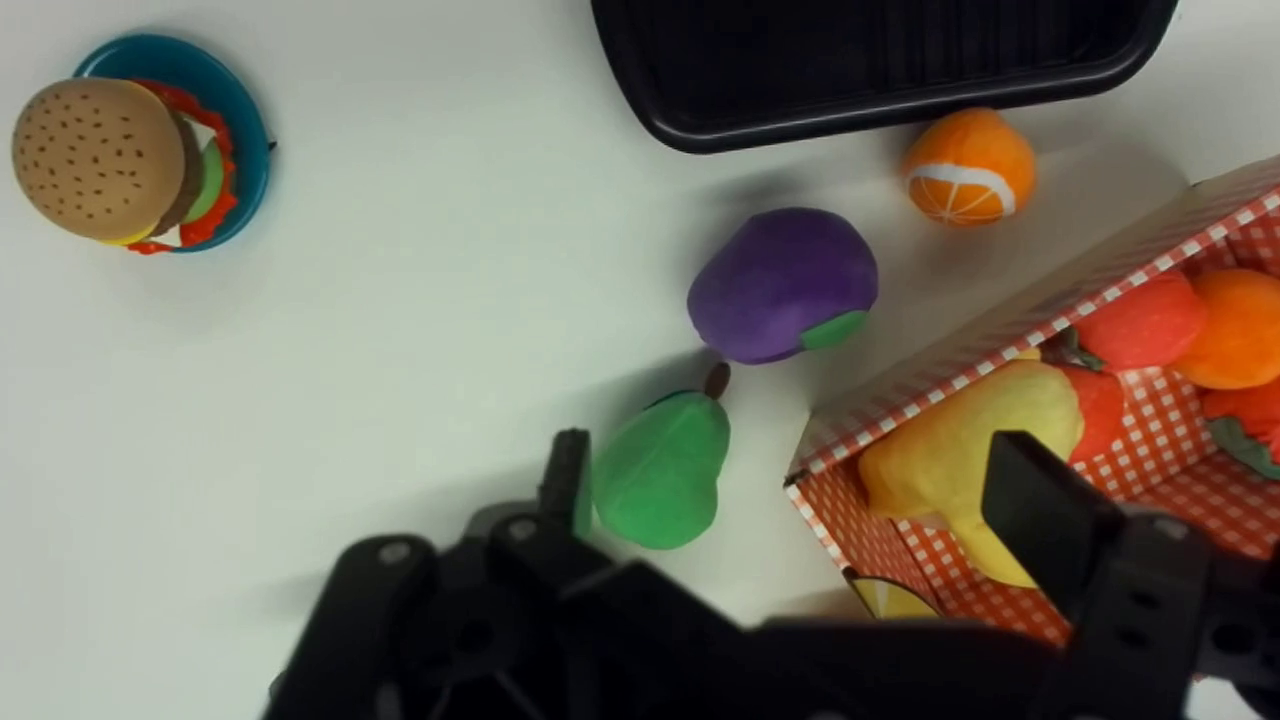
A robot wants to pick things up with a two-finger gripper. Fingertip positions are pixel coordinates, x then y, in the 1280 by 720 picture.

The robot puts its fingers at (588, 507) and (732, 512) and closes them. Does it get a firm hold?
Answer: Yes

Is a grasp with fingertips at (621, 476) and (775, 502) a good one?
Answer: No

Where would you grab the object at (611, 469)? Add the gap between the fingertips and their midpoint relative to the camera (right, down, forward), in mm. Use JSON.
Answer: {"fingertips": [[637, 385], [713, 535]], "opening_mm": 89, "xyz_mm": [17, 49, 364]}

